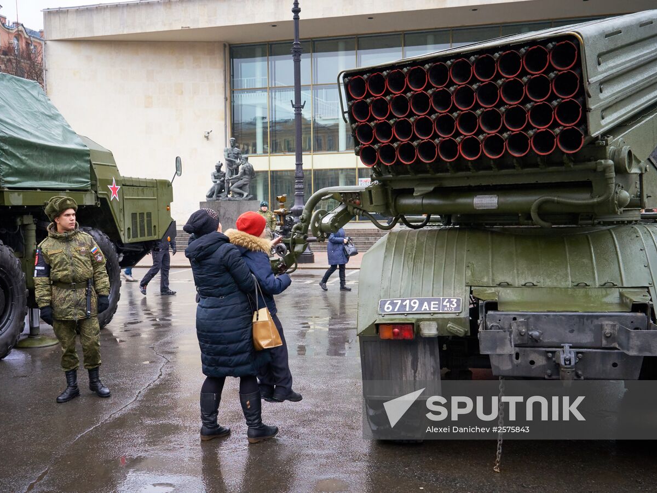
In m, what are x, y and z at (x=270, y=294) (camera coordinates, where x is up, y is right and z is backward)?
(-0.37, -0.44, -5.19)

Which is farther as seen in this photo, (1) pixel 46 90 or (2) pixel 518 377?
(1) pixel 46 90

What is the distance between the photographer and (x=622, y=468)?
4419 mm

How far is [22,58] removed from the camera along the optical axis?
4824 centimetres

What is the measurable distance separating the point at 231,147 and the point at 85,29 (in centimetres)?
1377

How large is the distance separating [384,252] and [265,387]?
4.66 ft

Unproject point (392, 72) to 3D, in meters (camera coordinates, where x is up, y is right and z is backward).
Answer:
(1.14, 0.42, -4.46)

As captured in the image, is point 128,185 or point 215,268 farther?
point 128,185

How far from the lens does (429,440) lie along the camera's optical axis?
499 centimetres

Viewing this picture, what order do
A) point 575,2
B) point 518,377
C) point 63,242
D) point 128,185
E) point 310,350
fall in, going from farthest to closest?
point 575,2
point 128,185
point 310,350
point 63,242
point 518,377

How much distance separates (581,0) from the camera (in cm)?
2829

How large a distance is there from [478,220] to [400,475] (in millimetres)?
2060

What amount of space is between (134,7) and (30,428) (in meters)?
31.1

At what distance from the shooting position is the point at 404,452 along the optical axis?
4761 millimetres

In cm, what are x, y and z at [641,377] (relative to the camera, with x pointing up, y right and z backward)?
(-97, 231, -503)

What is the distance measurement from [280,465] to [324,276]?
9.72 metres

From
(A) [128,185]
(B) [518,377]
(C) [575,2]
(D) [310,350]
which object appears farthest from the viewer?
(C) [575,2]

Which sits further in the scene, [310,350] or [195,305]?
[195,305]

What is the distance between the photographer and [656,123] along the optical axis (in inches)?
199

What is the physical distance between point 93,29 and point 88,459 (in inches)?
1307

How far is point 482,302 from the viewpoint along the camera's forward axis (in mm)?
4401

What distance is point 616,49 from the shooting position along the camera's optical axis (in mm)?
4307

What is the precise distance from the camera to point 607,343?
4074 millimetres
